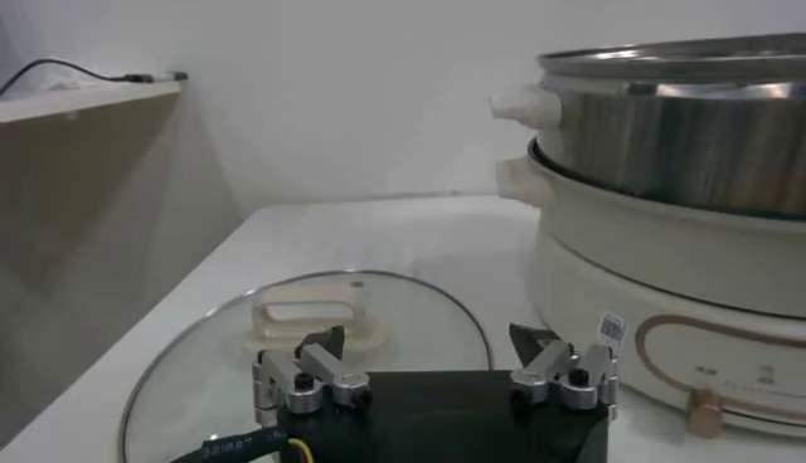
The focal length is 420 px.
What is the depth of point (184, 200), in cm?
74.3
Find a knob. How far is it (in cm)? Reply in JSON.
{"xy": [704, 410], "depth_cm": 23.7}
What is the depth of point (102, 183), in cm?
73.7
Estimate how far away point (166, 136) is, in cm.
69.3
